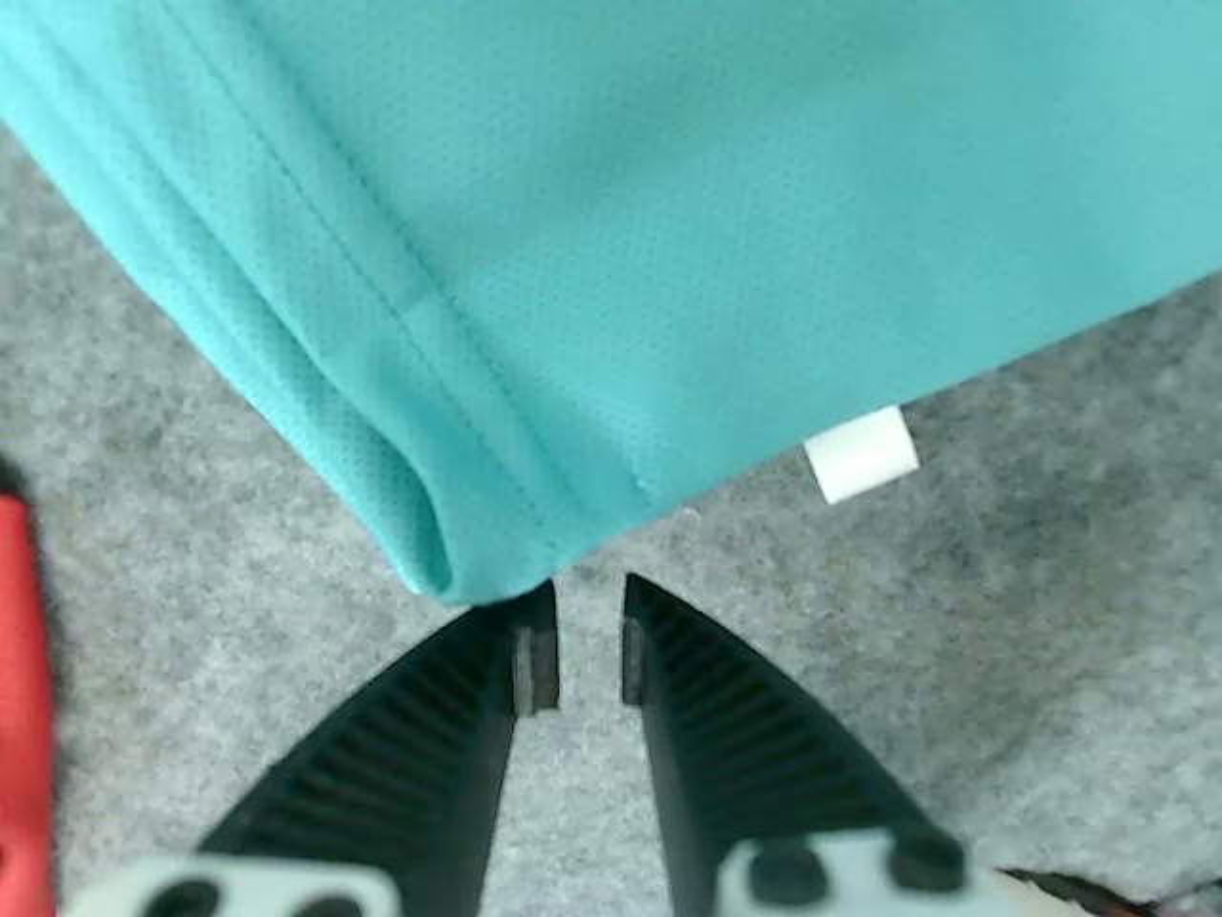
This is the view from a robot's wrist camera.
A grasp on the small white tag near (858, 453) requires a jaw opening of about 1.4 centimeters.
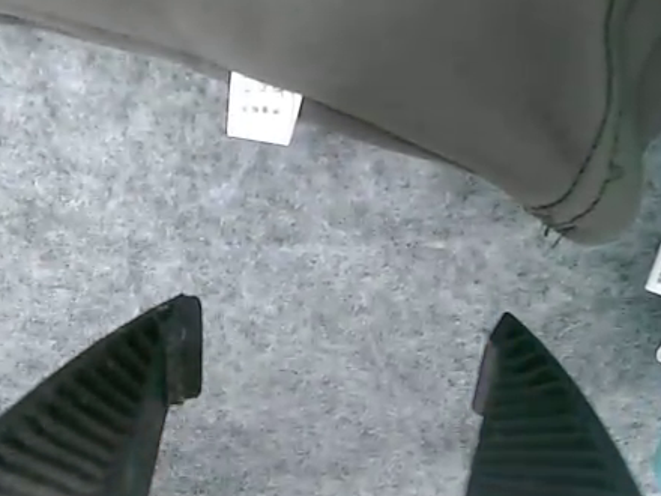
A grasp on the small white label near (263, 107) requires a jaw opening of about 1.6 centimeters.
